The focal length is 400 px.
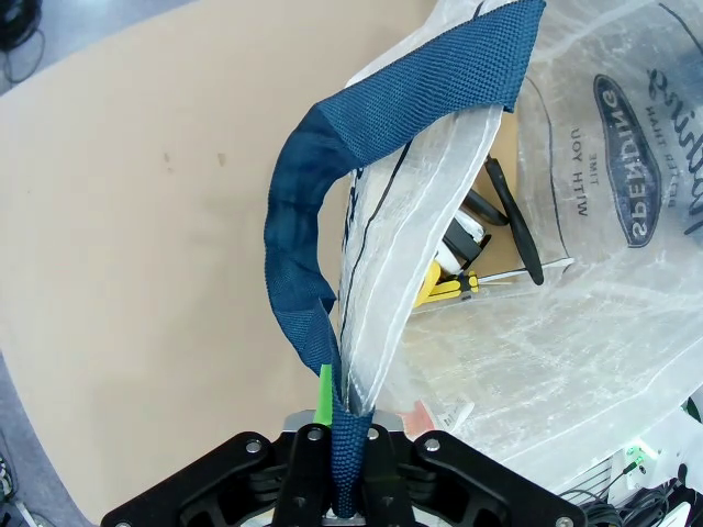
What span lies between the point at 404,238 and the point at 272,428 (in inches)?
14.63

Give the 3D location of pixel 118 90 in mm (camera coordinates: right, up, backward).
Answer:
(-266, 214, -344)

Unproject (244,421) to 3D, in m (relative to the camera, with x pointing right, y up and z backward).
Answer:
(-0.129, -0.153, -0.415)

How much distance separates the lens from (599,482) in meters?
0.679

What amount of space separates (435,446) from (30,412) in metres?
0.543

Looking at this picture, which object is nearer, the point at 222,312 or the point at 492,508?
the point at 492,508

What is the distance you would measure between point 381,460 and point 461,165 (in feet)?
0.266

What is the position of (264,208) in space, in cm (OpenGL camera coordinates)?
(-9.6, 7.7, -38.6)

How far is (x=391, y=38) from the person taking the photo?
1.209 feet

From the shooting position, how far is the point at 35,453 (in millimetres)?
1277

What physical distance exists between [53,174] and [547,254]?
1.898ft

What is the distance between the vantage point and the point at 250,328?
401 millimetres

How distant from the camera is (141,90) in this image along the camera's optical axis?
1.143 ft

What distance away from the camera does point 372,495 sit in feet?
0.263

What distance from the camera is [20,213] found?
344mm

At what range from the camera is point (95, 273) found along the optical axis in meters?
0.370

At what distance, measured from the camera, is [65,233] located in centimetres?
35.8

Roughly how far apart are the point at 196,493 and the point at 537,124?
461 millimetres

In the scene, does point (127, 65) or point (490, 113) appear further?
point (127, 65)

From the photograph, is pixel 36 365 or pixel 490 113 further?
pixel 36 365

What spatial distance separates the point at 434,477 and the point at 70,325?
1.475 feet
